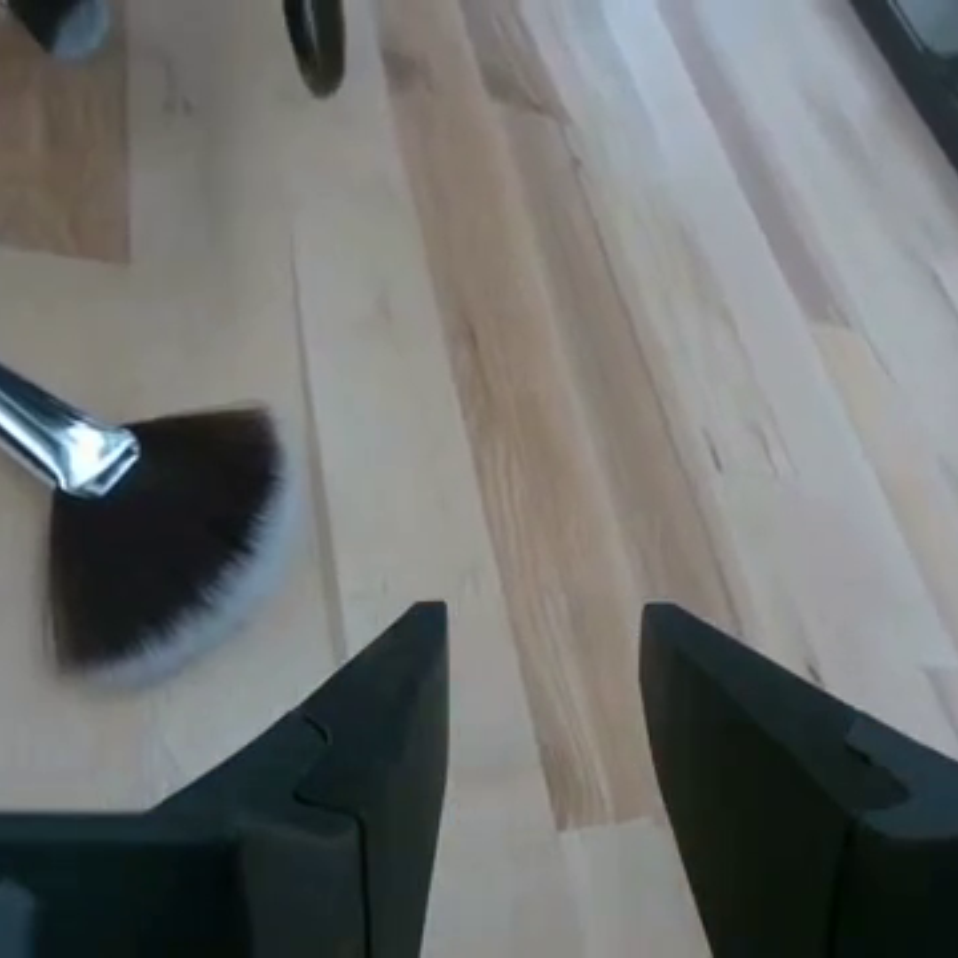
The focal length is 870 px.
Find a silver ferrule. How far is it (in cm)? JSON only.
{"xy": [78, 453], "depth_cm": 17.4}
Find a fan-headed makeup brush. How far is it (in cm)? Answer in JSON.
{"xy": [174, 488], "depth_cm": 18.7}
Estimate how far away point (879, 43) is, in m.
0.583
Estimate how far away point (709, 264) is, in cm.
34.1
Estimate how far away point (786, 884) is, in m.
0.068
